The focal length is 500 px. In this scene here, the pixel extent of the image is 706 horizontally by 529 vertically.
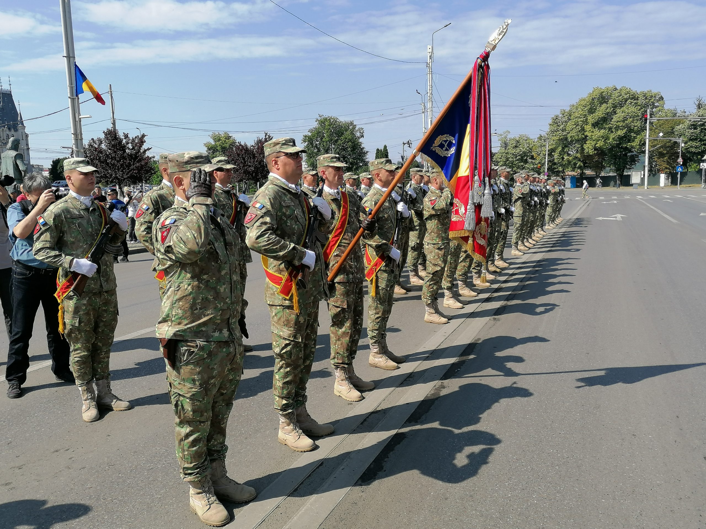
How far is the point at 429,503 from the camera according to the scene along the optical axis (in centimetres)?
301

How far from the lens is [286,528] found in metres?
2.80

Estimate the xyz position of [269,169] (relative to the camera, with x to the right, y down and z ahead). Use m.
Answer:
(-0.63, -0.72, 3.79)

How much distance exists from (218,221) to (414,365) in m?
3.28

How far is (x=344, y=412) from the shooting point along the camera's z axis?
4297mm

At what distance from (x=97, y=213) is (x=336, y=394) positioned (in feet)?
8.62

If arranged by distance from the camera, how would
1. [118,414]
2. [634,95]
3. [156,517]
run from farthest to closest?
[634,95] → [118,414] → [156,517]

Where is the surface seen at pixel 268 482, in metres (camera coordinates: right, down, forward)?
(-0.55, 1.41, 3.25)

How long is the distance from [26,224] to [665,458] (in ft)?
17.9

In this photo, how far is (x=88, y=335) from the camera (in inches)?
165

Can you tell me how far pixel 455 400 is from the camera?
448 cm

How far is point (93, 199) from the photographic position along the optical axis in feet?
14.2

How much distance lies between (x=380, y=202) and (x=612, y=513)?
9.02 ft

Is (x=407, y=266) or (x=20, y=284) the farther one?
(x=407, y=266)

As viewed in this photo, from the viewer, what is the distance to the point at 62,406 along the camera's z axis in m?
4.45

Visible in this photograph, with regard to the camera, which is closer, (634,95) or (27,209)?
(27,209)

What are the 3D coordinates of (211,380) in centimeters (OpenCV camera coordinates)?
(-77, 63, 275)

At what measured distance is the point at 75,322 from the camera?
13.5 ft

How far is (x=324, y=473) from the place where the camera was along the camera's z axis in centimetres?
337

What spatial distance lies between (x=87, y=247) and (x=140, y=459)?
1790mm

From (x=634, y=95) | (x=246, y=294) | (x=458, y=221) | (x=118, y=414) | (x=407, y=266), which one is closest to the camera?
(x=118, y=414)

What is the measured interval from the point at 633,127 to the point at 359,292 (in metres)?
77.1

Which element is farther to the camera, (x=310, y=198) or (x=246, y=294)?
(x=246, y=294)
